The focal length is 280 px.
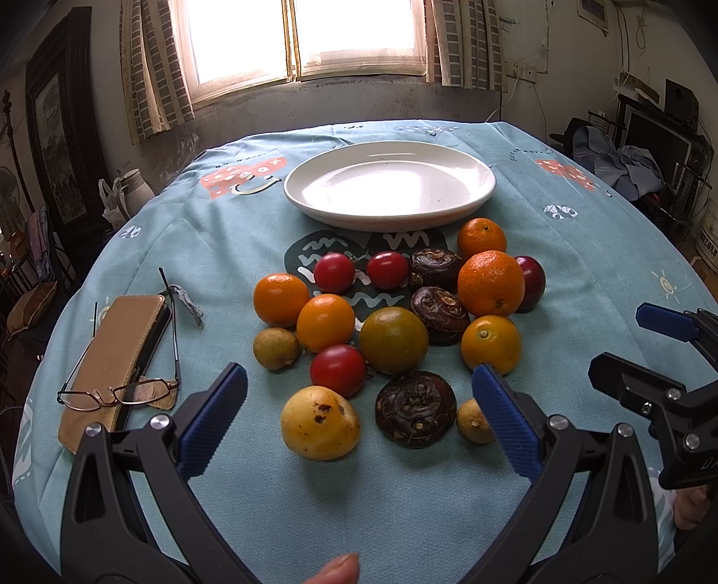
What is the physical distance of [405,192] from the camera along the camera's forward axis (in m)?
0.316

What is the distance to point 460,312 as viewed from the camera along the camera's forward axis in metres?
0.169

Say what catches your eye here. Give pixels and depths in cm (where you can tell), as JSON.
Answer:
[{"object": "brown case", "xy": [115, 364]}, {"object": "dark red plum", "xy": [532, 282], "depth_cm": 16.8}, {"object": "yellow fruit", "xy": [320, 421], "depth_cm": 11.0}, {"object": "empty white plate", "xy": [389, 184], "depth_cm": 33.5}, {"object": "green-orange citrus", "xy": [393, 340], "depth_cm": 14.3}]

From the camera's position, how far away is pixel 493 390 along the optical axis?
88 millimetres

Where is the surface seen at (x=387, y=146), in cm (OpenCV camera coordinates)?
(4.5, -22.1, 39.9)

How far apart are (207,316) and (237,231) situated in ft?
0.396

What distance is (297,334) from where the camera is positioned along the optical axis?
16.2 centimetres

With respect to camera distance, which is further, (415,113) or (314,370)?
(415,113)

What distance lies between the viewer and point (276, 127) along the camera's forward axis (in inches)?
40.00

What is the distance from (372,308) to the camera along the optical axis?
7.82 inches

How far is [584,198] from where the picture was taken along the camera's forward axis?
0.288m

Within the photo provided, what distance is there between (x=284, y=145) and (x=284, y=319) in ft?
1.660

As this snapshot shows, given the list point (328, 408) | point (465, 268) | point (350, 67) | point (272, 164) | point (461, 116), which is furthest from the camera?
point (461, 116)

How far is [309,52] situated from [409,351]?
1.198m

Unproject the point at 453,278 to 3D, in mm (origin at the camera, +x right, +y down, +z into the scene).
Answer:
(68, -5, 191)

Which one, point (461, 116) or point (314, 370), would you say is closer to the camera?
point (314, 370)

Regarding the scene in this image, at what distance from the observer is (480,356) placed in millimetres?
135

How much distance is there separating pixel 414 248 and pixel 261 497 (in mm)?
224
